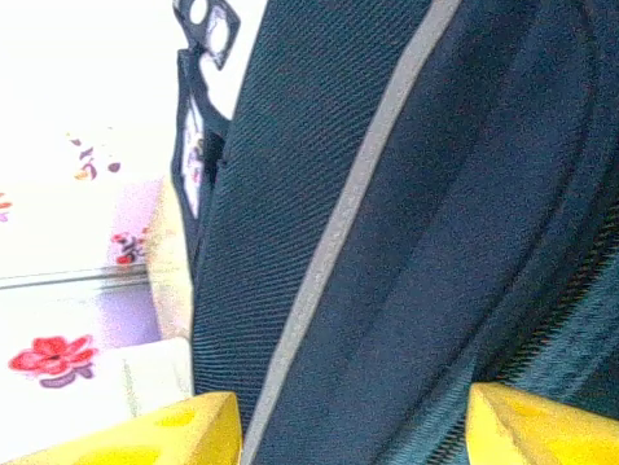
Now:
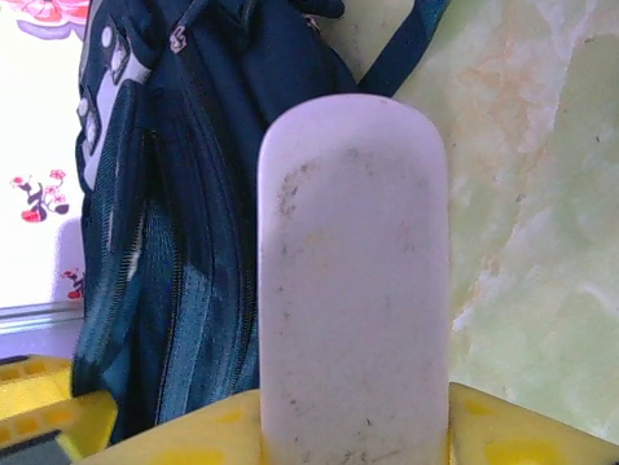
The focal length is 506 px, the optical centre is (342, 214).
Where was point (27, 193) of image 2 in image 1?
[79, 149]
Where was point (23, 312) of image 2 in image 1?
[71, 277]
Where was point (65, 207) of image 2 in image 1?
[116, 166]
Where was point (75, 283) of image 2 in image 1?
[125, 247]
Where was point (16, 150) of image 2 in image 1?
[66, 99]
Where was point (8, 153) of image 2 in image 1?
[57, 102]
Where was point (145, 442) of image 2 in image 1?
on the gripper
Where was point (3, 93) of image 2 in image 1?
[53, 30]
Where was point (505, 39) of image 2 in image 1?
out of view
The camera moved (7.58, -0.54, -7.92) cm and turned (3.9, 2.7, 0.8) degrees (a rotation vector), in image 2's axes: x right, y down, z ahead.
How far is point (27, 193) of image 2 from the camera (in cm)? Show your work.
Same point in image 1: (79, 149)
Lens distortion: small
Corrected for the turn = (79, 149) rotated by (-3.9, -2.7, -0.8) degrees = (49, 186)
Disparity in x = 49 - 27 = 22 px
Pixels from centre = 49 - 342 = -293 px
Depth = (focal length × move right - pixels from centre × move ahead) / disparity = (506 × 7.58 - (-293) × (-7.92)) / 22 = (3835.48 - 2320.56) / 22 = 1514.92 / 22 = 68.9 cm
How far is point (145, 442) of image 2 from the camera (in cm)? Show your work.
Same point in image 1: it moves with the camera, so can't triangulate
Depth ≈ 7.1 cm
